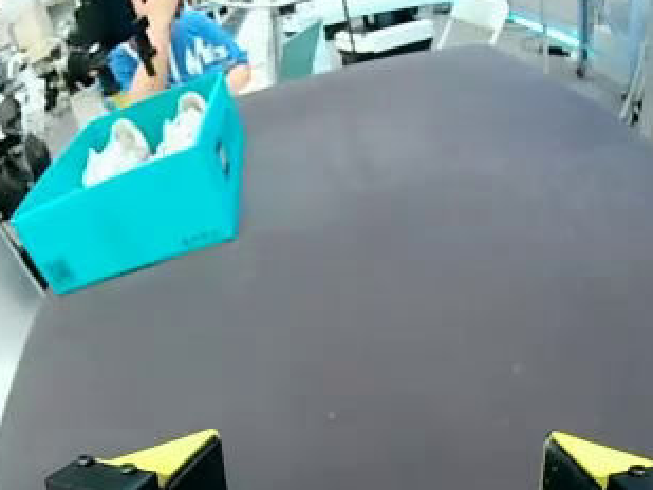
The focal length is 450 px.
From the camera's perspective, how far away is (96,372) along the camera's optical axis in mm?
446

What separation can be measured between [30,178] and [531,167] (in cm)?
154.4

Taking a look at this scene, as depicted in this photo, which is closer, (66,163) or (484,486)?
(484,486)

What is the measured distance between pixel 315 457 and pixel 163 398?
17.2 centimetres

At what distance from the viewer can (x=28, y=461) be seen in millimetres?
363

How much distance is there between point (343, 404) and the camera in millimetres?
351

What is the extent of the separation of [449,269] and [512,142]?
0.295 meters

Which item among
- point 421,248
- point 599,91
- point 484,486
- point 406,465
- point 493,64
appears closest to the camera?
point 484,486

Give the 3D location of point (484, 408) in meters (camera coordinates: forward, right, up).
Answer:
(0.314, 0.120, -0.127)

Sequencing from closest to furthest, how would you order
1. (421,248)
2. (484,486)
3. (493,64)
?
(484,486) < (421,248) < (493,64)

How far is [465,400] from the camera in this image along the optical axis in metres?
0.324

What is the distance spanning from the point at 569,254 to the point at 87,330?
0.575 metres

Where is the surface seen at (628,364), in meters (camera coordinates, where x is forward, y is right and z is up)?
(0.301, 0.249, -0.098)

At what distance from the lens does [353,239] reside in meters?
0.519

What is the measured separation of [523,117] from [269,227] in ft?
1.490

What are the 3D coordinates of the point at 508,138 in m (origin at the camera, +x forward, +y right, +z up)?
(0.631, 0.273, 0.167)

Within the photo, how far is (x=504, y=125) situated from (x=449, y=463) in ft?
1.820

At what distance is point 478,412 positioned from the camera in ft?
1.026

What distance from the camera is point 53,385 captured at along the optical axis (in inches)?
17.47

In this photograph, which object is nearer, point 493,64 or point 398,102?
point 398,102

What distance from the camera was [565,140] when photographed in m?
0.595

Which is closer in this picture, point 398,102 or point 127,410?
point 127,410

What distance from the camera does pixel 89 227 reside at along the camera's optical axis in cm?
52.9
